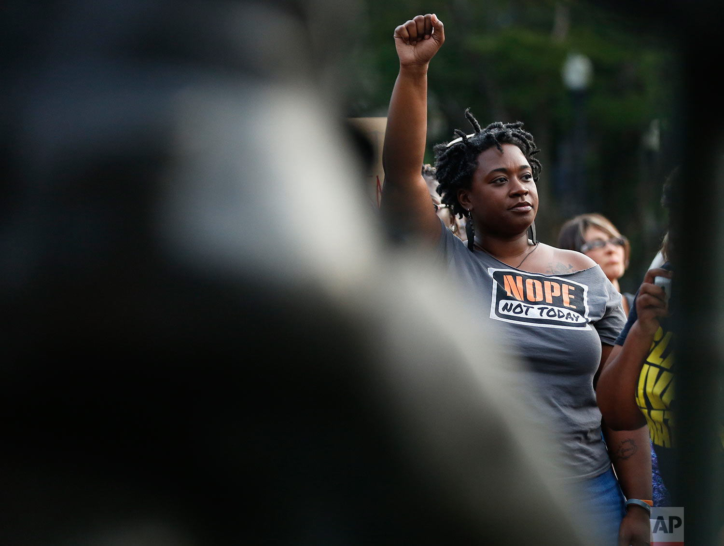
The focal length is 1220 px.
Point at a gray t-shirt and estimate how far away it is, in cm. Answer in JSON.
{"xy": [547, 343], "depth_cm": 265.6}
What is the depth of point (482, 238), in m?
2.821
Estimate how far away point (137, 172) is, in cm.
192.9
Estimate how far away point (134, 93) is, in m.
1.942
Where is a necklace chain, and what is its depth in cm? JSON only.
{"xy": [521, 261], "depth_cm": 277.8}
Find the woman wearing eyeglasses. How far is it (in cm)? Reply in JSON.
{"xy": [612, 266], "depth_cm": 398.1}
